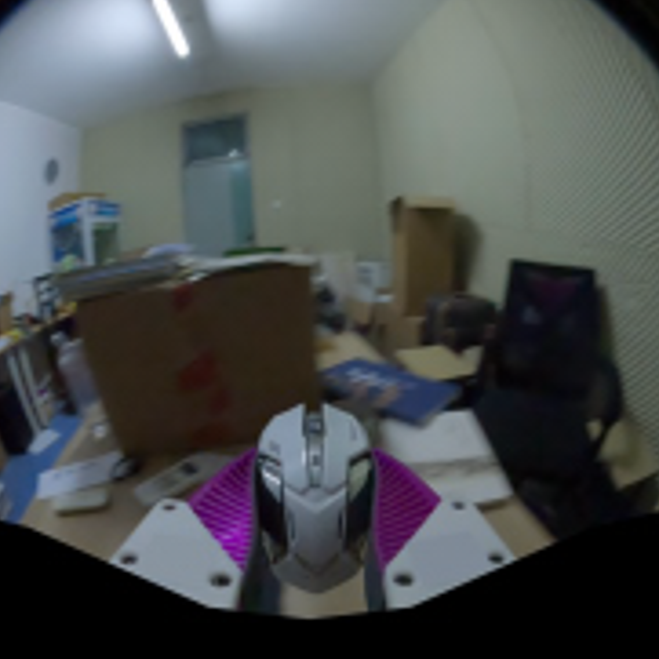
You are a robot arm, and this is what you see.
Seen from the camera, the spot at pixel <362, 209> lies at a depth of 3821 mm.
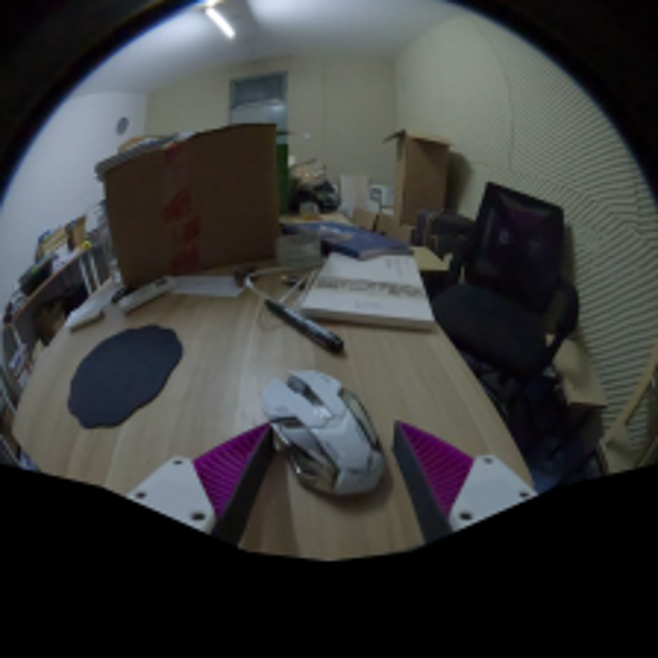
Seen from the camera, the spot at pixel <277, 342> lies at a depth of 305 mm.
